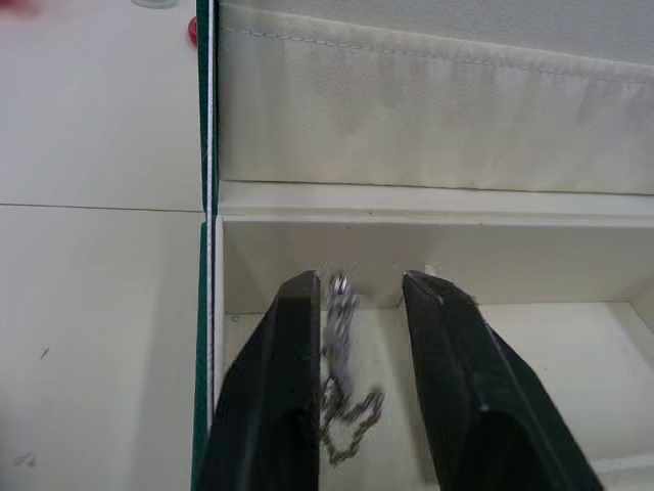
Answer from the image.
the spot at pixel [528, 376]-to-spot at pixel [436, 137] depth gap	8 centimetres
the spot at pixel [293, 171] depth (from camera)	14 centimetres
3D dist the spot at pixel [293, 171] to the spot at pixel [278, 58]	4 centimetres
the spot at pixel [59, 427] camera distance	14 centimetres
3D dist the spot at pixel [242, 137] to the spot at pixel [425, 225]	7 centimetres
